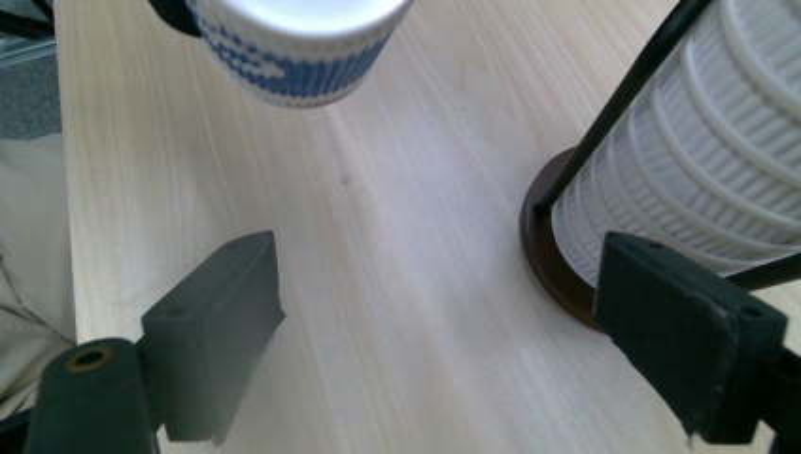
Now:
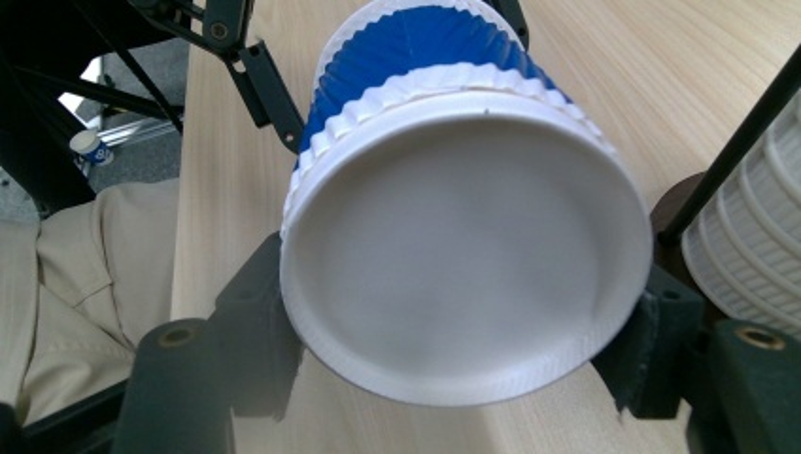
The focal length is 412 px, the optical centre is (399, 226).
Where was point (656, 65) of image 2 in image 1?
[550, 31]
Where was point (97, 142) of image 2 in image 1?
out of view
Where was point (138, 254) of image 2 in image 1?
[28, 223]
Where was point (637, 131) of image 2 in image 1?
[527, 101]
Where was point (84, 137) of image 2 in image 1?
out of view
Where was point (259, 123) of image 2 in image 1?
moved
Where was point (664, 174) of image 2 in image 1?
[545, 145]
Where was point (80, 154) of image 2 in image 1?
out of view
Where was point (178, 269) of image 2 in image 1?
[76, 251]
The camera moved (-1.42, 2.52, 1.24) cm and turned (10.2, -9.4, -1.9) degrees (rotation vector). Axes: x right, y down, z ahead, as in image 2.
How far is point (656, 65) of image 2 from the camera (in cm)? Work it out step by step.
Same point in image 1: (550, 31)
Lens distortion: small
Without the rotation = (550, 31) rotated by (-10.2, 9.4, 1.9) degrees = (625, 110)
Disparity in y = 110 − 65 = 45 px
Pixels from centre = 110 − 226 = -116 px
Depth = (focal length × move down − pixels from centre × move ahead) / disparity = (412 × 2.52 − (-116) × 1.24) / 45 = (1038.24 − (-143.84)) / 45 = 1182.08 / 45 = 26.3 cm
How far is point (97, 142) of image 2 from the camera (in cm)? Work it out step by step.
Same point in image 1: out of view, so can't triangulate
Estimated depth ≈ 117.6 cm
